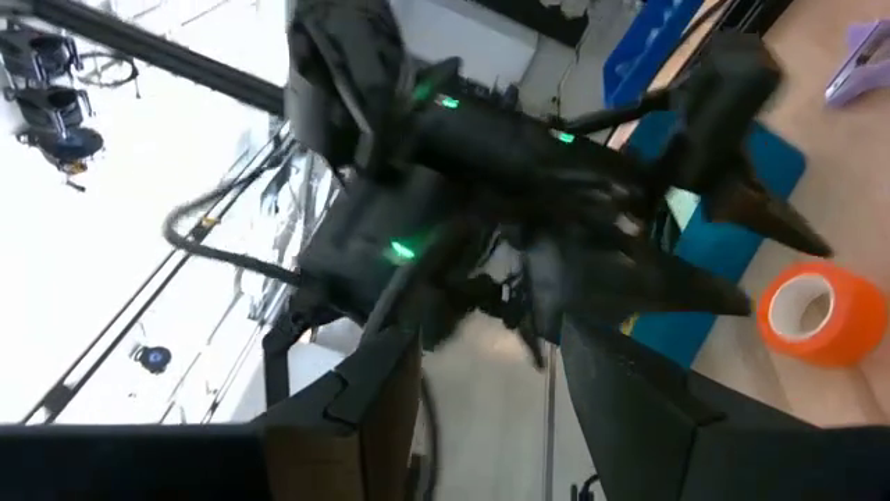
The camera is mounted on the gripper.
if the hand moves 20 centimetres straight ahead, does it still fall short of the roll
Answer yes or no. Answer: no
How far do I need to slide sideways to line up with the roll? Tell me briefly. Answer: It comes to 21.2 centimetres to the right.
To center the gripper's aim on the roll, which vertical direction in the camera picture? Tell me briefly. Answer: In the picture, down.
